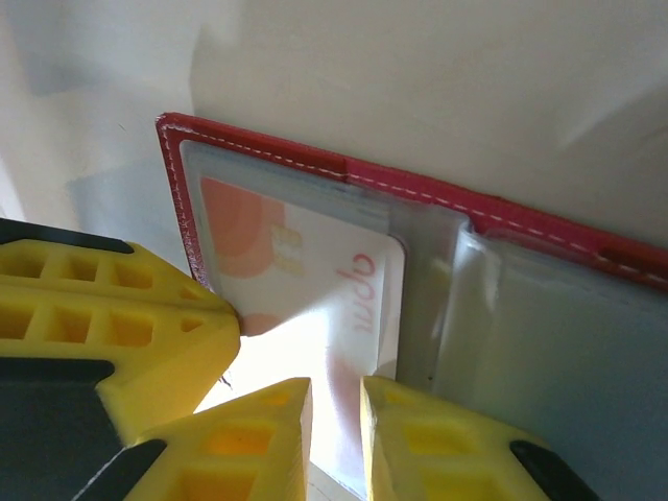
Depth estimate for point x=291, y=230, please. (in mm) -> 84mm, roughly.
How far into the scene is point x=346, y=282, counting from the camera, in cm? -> Roughly 8.1cm from the viewpoint.
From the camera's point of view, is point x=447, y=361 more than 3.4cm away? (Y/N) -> Y
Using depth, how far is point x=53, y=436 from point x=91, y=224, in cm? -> Around 13.2cm, point to point.
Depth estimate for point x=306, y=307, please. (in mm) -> Point x=306, y=307 sits about 92mm away.
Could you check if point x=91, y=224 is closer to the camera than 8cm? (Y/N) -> N
